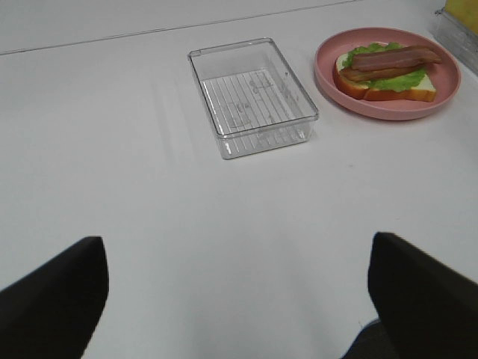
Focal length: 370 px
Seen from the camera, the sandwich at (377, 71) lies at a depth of 0.54 metres.
